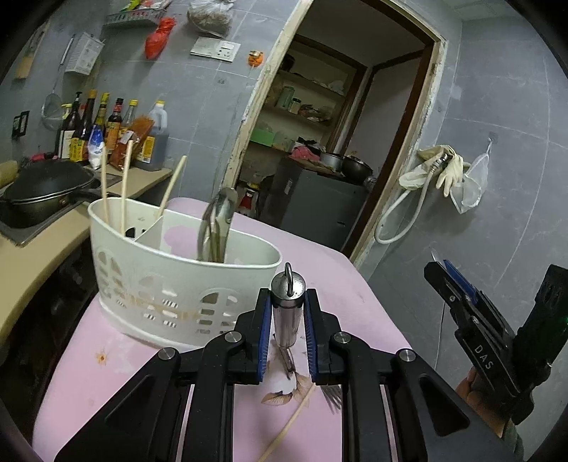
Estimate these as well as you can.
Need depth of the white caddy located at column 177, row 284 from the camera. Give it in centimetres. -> 15.1 cm
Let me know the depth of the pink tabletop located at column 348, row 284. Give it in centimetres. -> 44.4 cm
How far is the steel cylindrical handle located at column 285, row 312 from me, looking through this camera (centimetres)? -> 11.6 cm
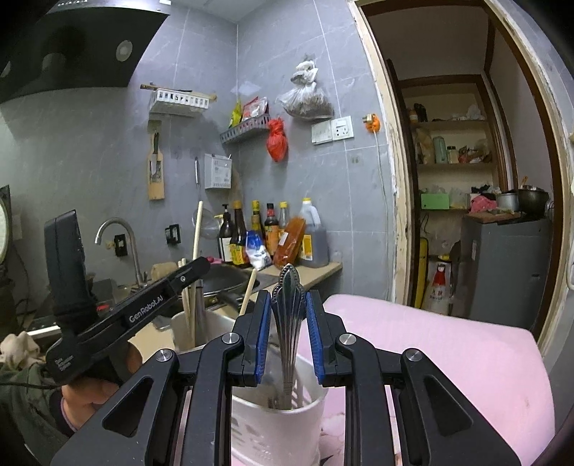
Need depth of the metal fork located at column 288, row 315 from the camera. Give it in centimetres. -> 11.1 cm
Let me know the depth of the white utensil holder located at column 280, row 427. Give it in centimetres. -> 9.5 cm
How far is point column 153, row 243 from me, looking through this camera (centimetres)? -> 77.7 cm
